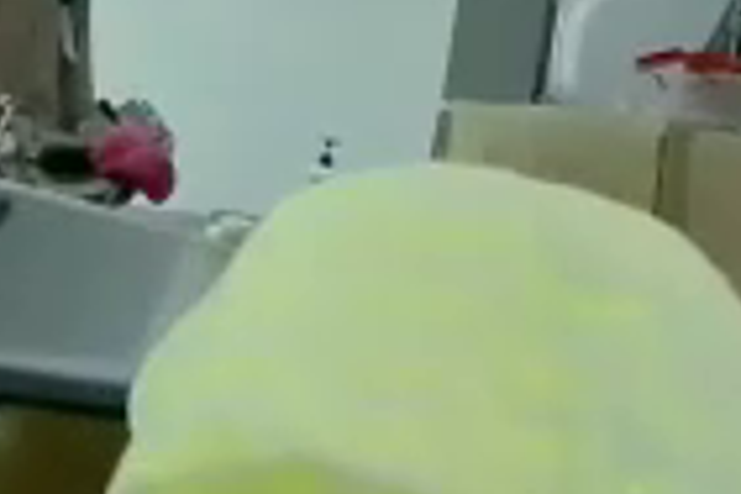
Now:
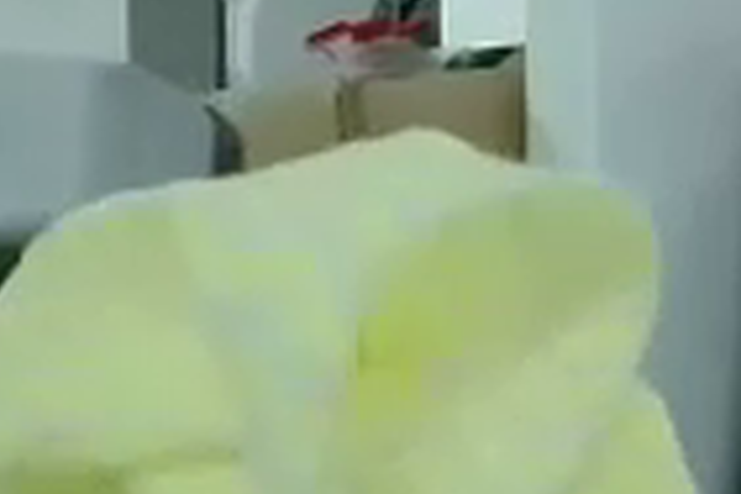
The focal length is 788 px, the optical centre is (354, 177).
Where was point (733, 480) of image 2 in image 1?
out of view
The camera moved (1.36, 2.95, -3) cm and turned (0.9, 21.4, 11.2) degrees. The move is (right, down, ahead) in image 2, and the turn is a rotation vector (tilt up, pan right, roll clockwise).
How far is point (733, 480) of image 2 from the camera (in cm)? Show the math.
Same point in image 1: out of view, so can't triangulate
Depth by eye ≈ 96.6 cm
